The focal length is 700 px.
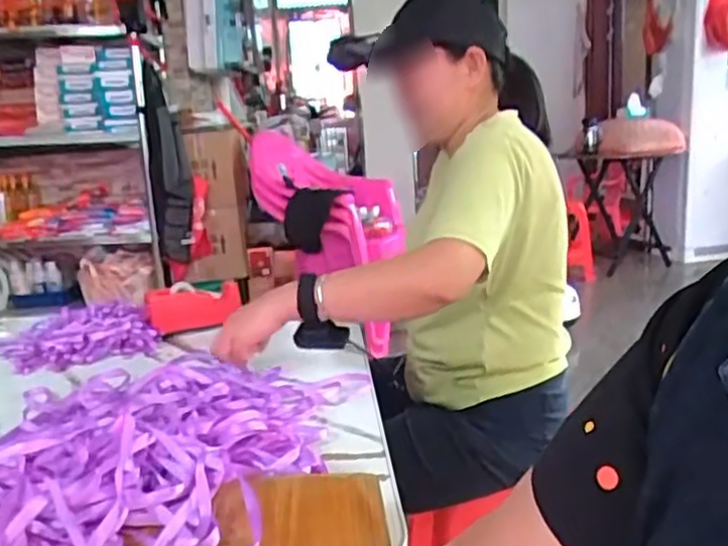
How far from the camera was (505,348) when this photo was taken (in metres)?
1.075

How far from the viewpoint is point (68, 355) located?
3.374 feet

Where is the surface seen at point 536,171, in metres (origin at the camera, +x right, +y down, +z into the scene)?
(0.246, -0.144, 1.000)

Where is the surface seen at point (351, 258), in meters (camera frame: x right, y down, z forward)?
(-0.054, -0.062, 2.986)

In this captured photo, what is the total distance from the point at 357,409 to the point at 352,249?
2.127 metres

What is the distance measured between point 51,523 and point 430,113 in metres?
0.793

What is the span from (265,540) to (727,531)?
1.156 feet

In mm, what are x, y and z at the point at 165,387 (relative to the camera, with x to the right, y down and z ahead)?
(-223, 129, 791)

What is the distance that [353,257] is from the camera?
2.972 m

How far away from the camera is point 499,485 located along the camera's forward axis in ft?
3.635

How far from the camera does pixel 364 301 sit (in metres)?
0.870

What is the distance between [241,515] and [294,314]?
0.403 metres

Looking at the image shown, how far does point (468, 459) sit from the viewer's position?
3.560 ft

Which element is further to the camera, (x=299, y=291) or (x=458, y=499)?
(x=458, y=499)

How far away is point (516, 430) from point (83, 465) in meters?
0.705

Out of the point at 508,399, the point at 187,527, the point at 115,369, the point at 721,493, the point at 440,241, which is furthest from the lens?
the point at 508,399

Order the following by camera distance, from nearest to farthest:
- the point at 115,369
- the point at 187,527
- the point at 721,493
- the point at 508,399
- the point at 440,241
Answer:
the point at 721,493 → the point at 187,527 → the point at 440,241 → the point at 115,369 → the point at 508,399

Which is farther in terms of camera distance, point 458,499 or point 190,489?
point 458,499

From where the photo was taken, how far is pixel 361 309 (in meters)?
0.877

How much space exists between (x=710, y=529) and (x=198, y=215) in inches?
110.19

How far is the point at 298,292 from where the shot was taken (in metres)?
0.901

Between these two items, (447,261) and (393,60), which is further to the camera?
(393,60)

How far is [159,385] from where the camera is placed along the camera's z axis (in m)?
0.796
